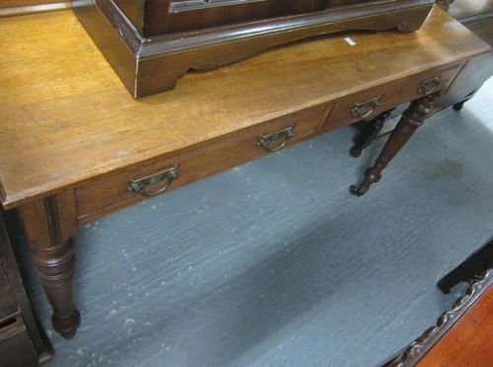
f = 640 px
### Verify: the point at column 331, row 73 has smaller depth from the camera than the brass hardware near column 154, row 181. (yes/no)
no

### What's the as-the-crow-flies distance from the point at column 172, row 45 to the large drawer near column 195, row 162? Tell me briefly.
approx 0.23 m

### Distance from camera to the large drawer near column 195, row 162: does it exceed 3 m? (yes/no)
no

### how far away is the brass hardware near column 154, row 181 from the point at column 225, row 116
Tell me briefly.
Around 0.18 m, point to point.

